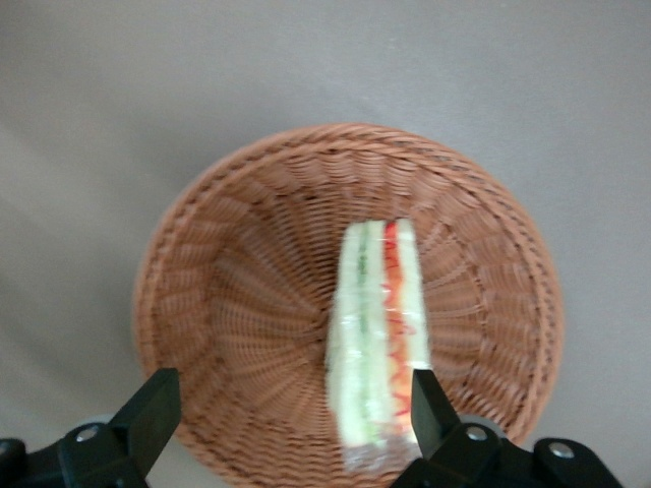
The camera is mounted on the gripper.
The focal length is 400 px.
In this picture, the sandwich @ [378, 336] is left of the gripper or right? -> Pretty sure it's right.
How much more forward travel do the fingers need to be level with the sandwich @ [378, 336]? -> About 6.3 cm, forward only.
